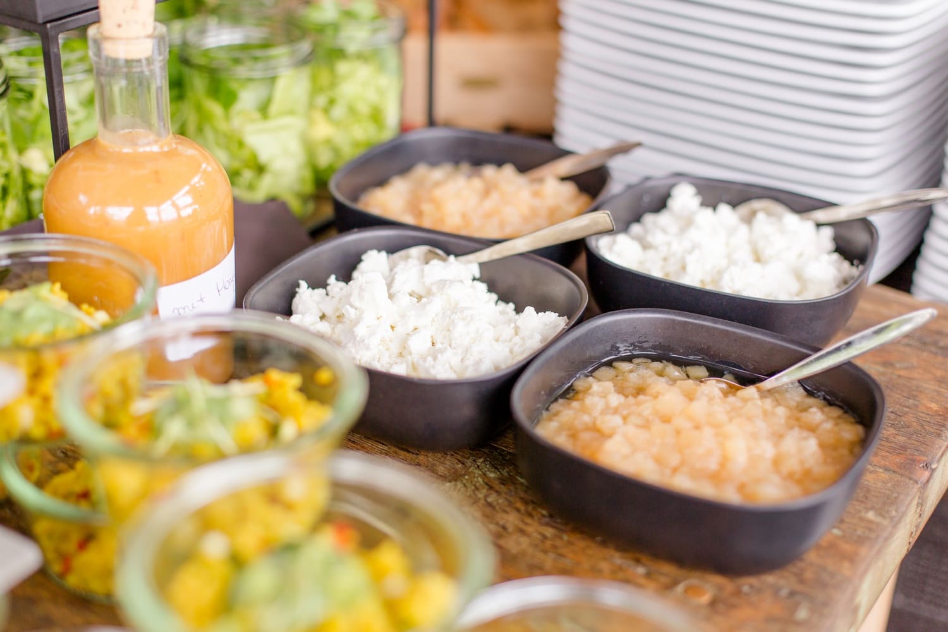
Prompt: Is it more than 300 millimetres from the camera to the spot at pixel x=65, y=478?
Response: yep

Prompt: Estimate the distance that separates the crumbled white cheese at x=423, y=318 and the salad bar jar at x=253, y=105. Report lengths in millimeters. No need to be exact. Say it as you would aloud.
Response: two hundred forty-nine millimetres

Prompt: does the glass bottle at x=148, y=182 sit closer to the lens than the salad bar jar at x=253, y=105 does
Response: yep

Prompt: Taking depth into account, what's the distance between the glass bottle at x=148, y=182 and the dark metal serving dish at x=665, y=505 in millimeters? No need to be exact. Say it as you would aloud.
Response: two hundred ninety-eight millimetres

Prompt: Is it the crumbled white cheese at x=423, y=318 or the dark metal serving dish at x=665, y=505 that's closer to the camera?
Response: the dark metal serving dish

Prompt: Tell me how far into the scene the metal serving spoon at x=841, y=351 sits, measured from the camera. Report lengths in millimeters. No need to be exact. Say it as you would aloud.
Response: seven hundred forty-one millimetres

Prompt: Is the separation between the spot at pixel x=734, y=12 and the camera under 500 millimetres?
Response: nope

Prompt: Guess how far the spot at pixel x=241, y=333 is from the lens. Report lengths in millimeters. No need to be exact. Say it as you would aloud.
Response: six hundred twenty-seven millimetres

